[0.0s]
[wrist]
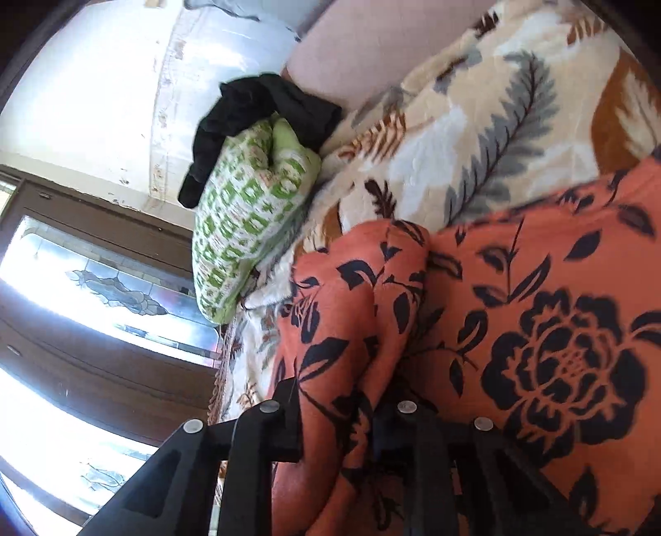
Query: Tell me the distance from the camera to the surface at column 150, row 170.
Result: Roughly 79.8 cm.
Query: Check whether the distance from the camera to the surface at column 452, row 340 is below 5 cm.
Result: No.
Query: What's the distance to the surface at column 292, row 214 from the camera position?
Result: Roughly 40.6 cm.
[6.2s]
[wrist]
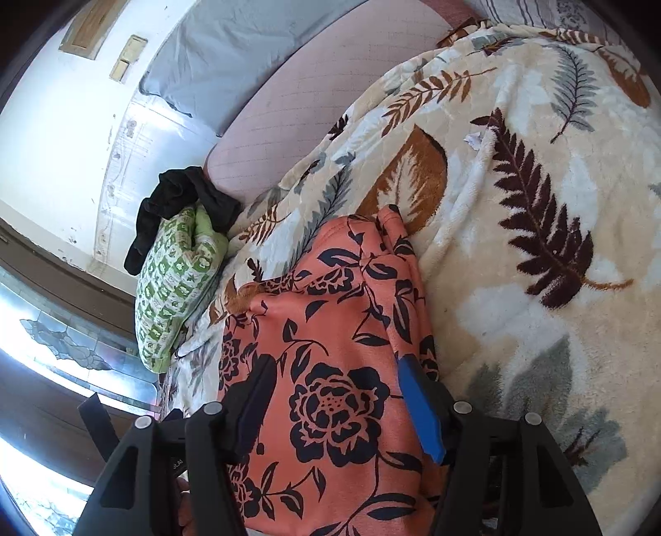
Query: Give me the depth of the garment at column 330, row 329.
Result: Roughly 16.7 cm.
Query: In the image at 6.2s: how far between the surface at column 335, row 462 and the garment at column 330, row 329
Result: Roughly 8.5 cm.
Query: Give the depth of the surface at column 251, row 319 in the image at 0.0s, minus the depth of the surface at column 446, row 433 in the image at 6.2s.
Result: 42.8 cm.
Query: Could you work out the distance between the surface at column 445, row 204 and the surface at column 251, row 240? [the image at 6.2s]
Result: Roughly 40.5 cm.
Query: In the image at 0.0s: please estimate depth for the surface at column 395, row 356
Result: Roughly 9.5 cm.
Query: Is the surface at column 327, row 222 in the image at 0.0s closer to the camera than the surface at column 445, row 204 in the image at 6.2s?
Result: No.
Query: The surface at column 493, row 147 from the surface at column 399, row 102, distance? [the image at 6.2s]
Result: Roughly 21.6 cm.
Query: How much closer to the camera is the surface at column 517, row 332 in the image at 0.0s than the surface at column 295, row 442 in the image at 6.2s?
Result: 4.9 cm.
